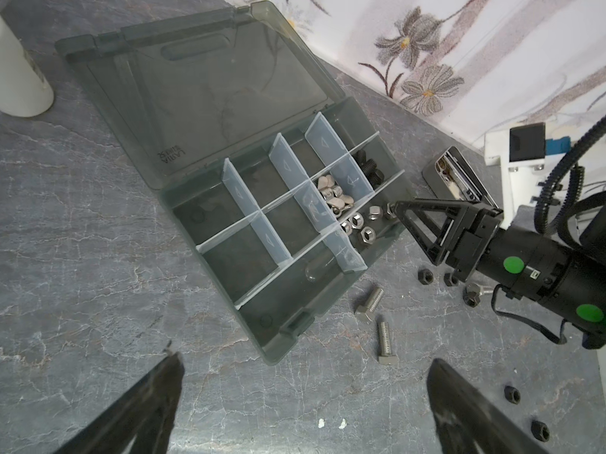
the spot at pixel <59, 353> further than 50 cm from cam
No

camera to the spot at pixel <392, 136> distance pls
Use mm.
The spot at pixel <392, 136> sits 461 mm from the camera.

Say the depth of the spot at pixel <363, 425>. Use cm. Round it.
In camera coordinates, the spot at pixel <363, 425> has a depth of 32 cm.

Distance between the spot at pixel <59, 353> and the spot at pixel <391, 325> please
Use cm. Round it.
The real-world distance between the spot at pixel <59, 353> and the spot at pixel <391, 325> is approximately 38 cm.

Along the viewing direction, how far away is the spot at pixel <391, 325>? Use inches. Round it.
The spot at pixel <391, 325> lies at roughly 15 in from the camera.

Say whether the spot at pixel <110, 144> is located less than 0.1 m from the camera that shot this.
No

